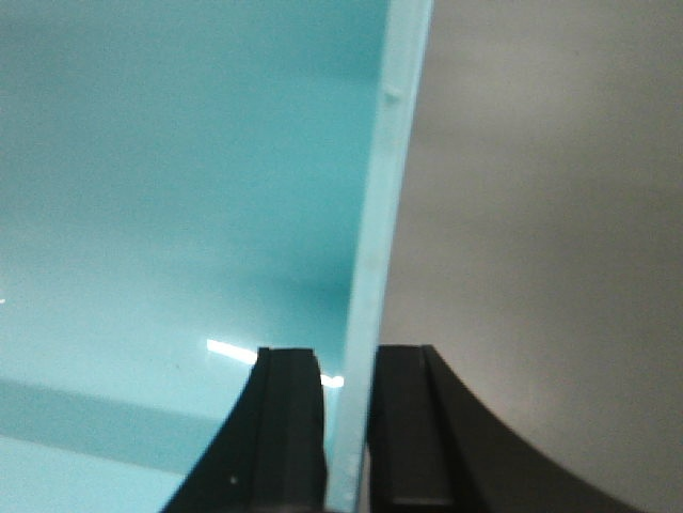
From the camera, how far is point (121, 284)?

20.9 centimetres

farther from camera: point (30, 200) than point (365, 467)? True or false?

True

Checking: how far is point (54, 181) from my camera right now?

20.7 centimetres

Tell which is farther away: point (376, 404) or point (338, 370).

Point (338, 370)

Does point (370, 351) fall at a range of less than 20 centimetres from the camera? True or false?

True

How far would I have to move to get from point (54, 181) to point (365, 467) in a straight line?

16.8 centimetres

